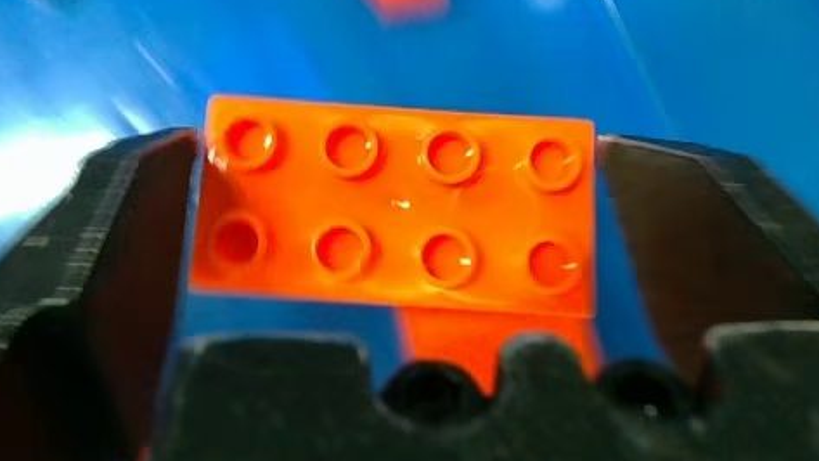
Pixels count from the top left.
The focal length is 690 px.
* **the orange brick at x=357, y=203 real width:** 2.8 cm.
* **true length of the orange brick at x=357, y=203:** 5.6 cm.
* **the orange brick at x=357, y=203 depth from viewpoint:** 9.7 cm.
